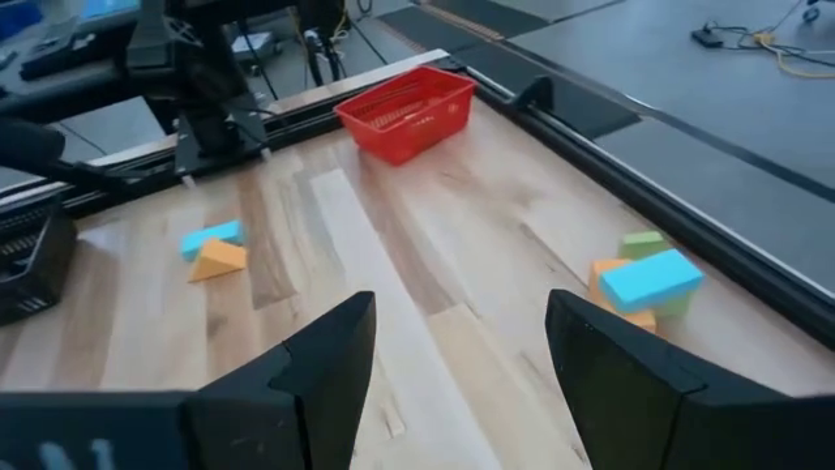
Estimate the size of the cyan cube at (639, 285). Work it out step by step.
Actual span ≈ 6.5 cm
Opposite edges: (607, 297), (694, 266)
Apparent span = √((694 − 607)² + (297 − 266)²) = 92 px
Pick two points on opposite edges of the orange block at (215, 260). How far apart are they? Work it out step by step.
Actual span ≈ 3.5 cm
Opposite edges: (210, 241), (220, 275)
Apparent span = √((220 − 210)² + (275 − 241)²) = 35 px
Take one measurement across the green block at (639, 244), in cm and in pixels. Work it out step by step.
Actual span ≈ 3.7 cm
Opposite edges: (620, 247), (667, 242)
Apparent span = √((667 − 620)² + (247 − 242)²) = 47 px
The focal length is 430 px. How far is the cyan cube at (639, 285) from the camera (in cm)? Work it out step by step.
Distance = focal length × actual span ÷ apparent span = 430 × 6.5 ÷ 92 = 30.4 cm
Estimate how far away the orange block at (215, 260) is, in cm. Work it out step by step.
Distance = focal length × actual span ÷ apparent span = 430 × 3.5 ÷ 35 = 43.0 cm
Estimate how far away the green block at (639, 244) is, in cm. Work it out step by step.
Distance = focal length × actual span ÷ apparent span = 430 × 3.7 ÷ 47 = 33.9 cm
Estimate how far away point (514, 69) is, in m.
2.787
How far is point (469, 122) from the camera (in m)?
0.575
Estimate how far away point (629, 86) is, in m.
2.403
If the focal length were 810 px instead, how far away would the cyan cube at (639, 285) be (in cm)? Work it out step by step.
Distance = focal length × actual span ÷ apparent span = 810 × 6.5 ÷ 92 = 57.2 cm
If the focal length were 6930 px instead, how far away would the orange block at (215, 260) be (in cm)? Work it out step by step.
Distance = focal length × actual span ÷ apparent span = 6930 × 3.5 ÷ 35 = 693.0 cm
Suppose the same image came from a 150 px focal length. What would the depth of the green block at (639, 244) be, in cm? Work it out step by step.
Distance = focal length × actual span ÷ apparent span = 150 × 3.7 ÷ 47 = 11.8 cm
